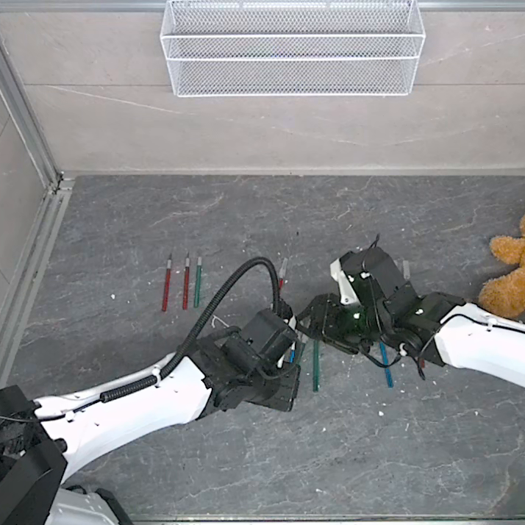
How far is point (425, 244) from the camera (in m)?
1.11
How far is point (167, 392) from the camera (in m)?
0.54
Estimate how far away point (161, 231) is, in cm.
112.9
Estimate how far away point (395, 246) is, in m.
1.11
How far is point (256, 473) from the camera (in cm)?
82.6
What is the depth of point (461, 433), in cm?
86.9
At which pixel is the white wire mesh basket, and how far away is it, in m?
(209, 55), 0.896 m
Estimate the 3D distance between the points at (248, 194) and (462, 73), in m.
0.51
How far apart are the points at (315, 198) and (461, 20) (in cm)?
46.0
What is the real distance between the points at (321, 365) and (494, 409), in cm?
29.6
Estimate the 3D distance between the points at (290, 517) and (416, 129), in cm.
79.9
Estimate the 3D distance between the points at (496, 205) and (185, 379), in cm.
86.6
